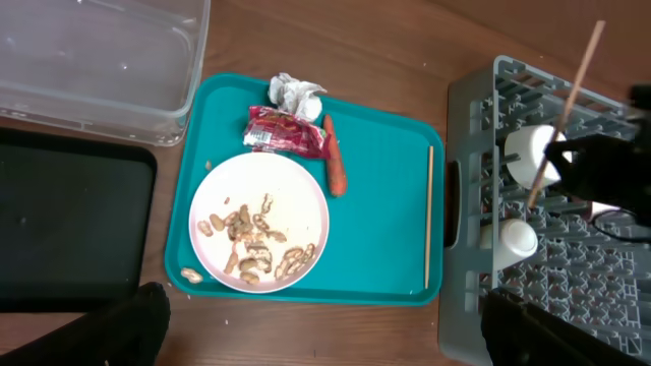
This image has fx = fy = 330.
Looking at this photo, what's the depth of the spot at (289, 71)? [inches] No need to be exact.
Answer: 20 inches
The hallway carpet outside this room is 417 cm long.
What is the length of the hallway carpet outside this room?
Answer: 417 cm
Does the black tray at (61, 224) fall at a range of less than 20 inches from the camera?
Answer: Yes
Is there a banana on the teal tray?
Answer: No, there is not.
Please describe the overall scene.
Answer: A teal tray rests on a brown wooden surface and carries a plate of peanuts, a red wrapper, a crumpled white item, a carrot-like object and a thin stick. A clear plastic container and a black tray lie to the left. To the right, a grey dish rack holds white items, with black robotic parts visible near the edges.
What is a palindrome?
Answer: A palindrome is a word or phrase that reads the same forwards and backwards.
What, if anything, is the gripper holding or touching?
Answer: The black gripper at the right appears to be holding a thin wooden stick.
